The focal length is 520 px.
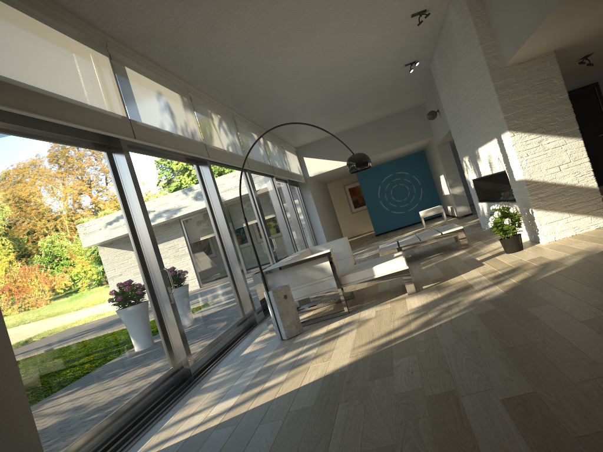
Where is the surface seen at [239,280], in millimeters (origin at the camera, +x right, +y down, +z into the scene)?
(-744, 733, 6253)

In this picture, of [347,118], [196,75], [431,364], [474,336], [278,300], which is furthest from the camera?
[347,118]

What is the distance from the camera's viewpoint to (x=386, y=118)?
13.4 metres

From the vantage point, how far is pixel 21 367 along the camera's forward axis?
2.80m

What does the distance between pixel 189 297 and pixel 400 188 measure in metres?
12.7

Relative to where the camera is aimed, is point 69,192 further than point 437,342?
Yes

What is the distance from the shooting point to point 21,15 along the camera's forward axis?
3.37 m

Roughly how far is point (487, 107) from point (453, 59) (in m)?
1.34

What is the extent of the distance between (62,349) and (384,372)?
1927 mm

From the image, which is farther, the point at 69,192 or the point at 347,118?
the point at 347,118

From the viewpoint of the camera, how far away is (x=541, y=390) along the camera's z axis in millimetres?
2160

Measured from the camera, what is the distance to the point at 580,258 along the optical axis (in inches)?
174

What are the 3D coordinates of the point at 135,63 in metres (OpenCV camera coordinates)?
(-1.59, -1.49, 4.98)

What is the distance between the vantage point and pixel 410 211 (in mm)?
16791

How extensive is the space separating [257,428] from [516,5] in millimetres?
4207

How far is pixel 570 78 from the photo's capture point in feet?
27.4

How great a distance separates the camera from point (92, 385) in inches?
131

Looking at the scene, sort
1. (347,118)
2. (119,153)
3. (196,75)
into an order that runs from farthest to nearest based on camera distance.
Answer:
(347,118), (196,75), (119,153)

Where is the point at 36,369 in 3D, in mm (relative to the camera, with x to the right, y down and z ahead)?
(-1471, 836, 2896)

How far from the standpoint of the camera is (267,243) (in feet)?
26.4

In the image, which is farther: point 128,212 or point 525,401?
point 128,212

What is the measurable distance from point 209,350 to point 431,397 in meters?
2.93

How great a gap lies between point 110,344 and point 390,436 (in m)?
2.24
